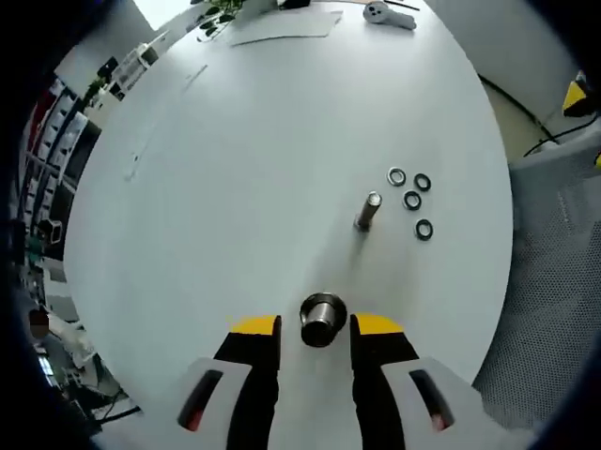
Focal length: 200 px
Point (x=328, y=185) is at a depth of 19 centimetres.
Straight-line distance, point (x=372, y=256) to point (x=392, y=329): 9 centimetres.
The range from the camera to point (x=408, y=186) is 18 centimetres.
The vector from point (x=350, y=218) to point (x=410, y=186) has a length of 7 centimetres.
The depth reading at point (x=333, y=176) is 19 centimetres.
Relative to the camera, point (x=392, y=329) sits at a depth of 8 centimetres.
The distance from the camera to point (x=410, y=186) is 18 centimetres.
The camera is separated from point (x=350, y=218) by 18 centimetres.
